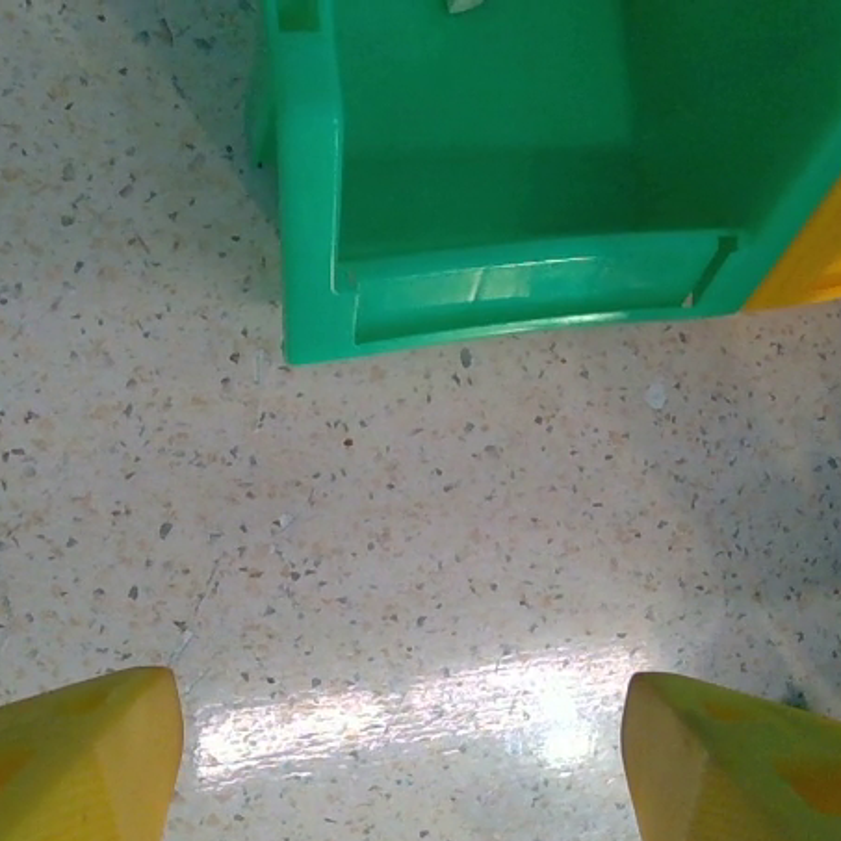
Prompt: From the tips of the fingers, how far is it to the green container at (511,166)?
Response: 15.9 cm, roughly.

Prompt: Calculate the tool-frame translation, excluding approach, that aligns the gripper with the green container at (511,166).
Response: You'd move 3.0 cm right and 5.1 cm up.

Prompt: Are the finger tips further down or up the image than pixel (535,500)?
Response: In the image, the finger tips appear further down.

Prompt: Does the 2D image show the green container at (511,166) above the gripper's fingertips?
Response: Yes.

